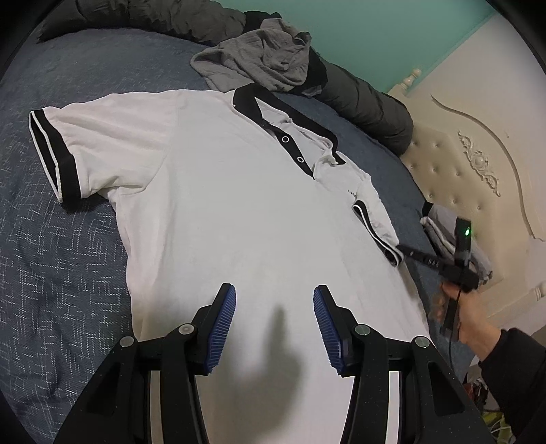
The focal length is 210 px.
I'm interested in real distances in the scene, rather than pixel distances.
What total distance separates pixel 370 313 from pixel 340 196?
7.45 inches

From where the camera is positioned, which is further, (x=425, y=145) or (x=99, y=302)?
(x=425, y=145)

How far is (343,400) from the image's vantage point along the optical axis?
14.4 cm

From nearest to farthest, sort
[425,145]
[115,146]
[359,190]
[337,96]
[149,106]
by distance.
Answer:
[115,146] → [149,106] → [359,190] → [337,96] → [425,145]

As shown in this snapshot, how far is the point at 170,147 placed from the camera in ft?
0.570

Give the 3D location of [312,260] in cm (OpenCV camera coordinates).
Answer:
(4.1, 2.8, 21.3)

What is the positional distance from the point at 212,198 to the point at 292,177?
0.420ft

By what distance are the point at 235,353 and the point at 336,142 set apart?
0.441 meters

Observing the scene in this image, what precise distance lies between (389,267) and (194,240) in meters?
0.311

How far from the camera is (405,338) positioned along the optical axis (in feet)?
0.801

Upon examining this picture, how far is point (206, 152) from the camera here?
0.200 metres

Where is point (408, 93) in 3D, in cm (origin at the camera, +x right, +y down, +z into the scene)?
(86.5, -89.0, 91.2)

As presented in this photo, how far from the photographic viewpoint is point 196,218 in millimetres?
161

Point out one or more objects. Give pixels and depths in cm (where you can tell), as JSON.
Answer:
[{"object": "blue bedspread", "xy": [51, 273]}, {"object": "white polo shirt", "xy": [238, 204], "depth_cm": 19.4}, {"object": "crumpled grey garment", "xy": [266, 57], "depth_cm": 47.9}, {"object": "dark rolled duvet", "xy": [369, 102], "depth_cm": 73.6}, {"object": "black collar", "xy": [293, 112], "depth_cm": 38.3}, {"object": "cream tufted headboard", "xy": [478, 164]}]

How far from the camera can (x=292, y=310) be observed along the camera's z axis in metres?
0.171

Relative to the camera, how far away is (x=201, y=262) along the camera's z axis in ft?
0.485

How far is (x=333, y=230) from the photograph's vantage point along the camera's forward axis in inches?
10.37

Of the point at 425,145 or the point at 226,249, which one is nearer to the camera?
the point at 226,249
